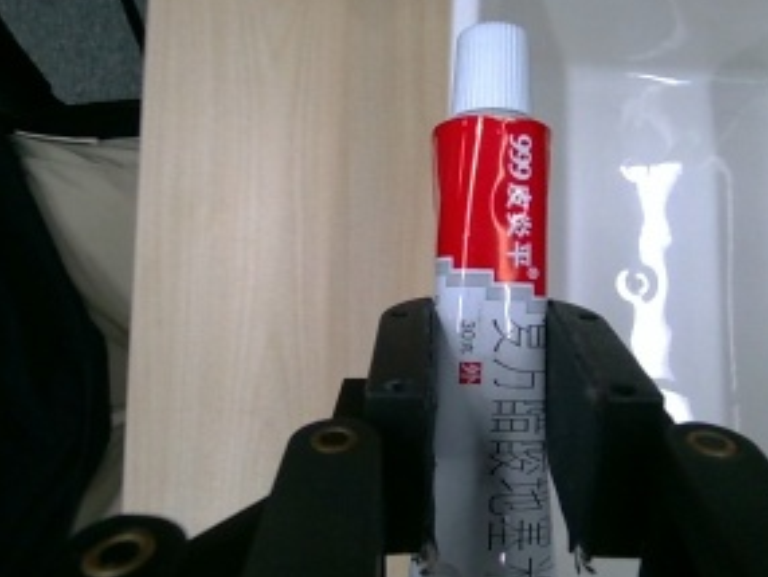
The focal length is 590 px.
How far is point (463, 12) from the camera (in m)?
0.18
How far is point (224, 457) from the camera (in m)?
0.27
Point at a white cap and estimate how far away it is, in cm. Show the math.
Pixel: (492, 71)
Edges: (455, 68), (527, 68)
Apparent size = 527 - 455 = 72 px
Physical size ~ 1.4 cm
Distance from the camera = focal length * physical size / apparent size = 590 * 1.4 / 72 = 11.5 cm
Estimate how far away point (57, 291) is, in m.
0.34
